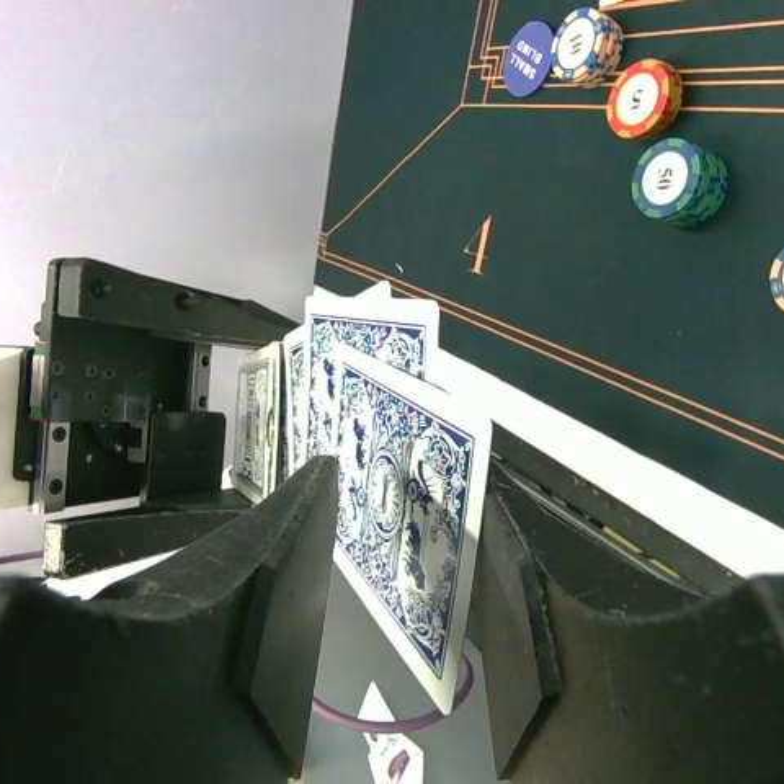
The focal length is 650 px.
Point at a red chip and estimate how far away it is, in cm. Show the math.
Pixel: (644, 98)
Endpoints: (645, 59), (645, 136)
Size in pixels = 136 - 59 = 77 px
Actual size ≈ 4.1 cm
Distance = focal length * actual size / size in pixels = 650 * 4.1 / 77 = 34.6 cm
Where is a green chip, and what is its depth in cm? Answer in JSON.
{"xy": [680, 177], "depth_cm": 32.3}
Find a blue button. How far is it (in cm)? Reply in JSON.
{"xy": [528, 57], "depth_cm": 43.7}
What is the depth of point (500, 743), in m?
0.10
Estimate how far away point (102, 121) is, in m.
0.59
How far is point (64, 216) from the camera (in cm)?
60.5
